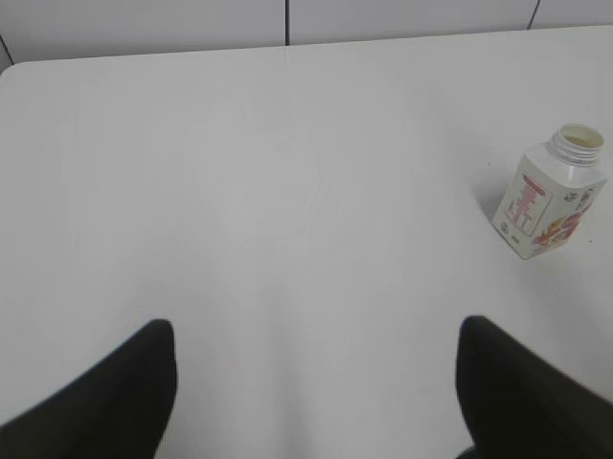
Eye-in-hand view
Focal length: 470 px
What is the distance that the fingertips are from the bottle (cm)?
About 26.5 cm.
